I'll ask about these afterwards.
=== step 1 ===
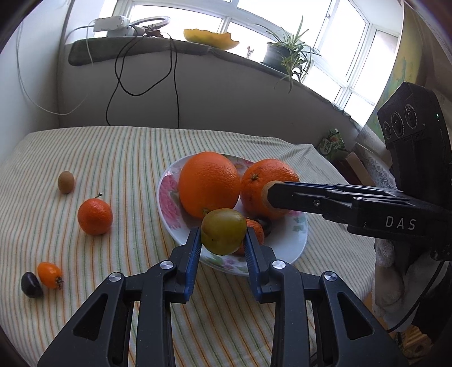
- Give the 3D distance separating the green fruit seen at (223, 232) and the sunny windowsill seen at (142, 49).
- 48.6 cm
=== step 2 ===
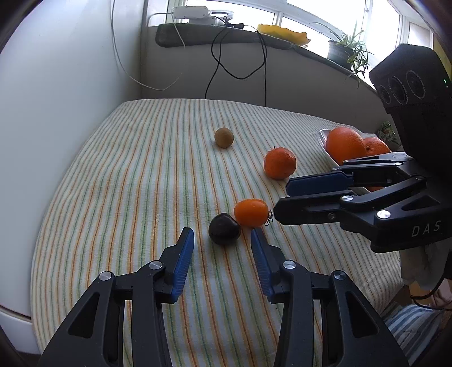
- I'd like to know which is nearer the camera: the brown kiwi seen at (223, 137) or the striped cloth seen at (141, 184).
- the striped cloth
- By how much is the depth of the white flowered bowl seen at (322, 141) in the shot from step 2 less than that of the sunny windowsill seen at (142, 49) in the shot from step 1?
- 9.3 cm
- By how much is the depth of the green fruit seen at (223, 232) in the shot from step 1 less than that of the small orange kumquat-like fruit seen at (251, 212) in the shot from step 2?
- 3.0 cm
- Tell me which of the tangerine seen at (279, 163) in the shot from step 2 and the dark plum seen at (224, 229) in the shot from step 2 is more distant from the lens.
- the tangerine
